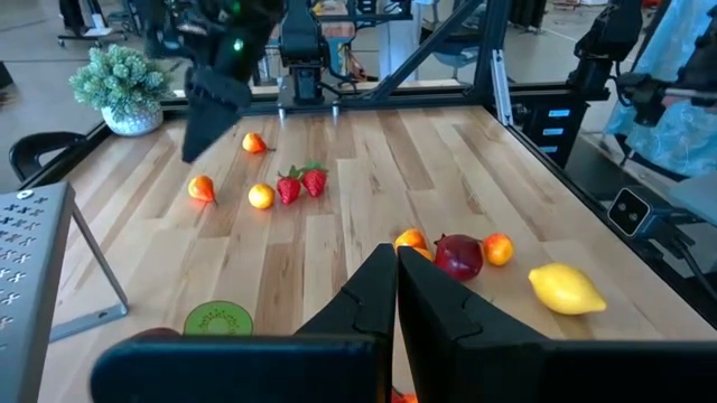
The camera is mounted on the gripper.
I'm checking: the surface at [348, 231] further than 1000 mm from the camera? Nope.
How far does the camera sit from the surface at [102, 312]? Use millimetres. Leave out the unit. 333
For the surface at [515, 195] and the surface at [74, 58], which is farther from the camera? surface at [74, 58]
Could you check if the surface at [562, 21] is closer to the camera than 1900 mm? Nope.
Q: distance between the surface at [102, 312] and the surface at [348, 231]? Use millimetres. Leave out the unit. 256
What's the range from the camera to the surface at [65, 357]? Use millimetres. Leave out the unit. 298
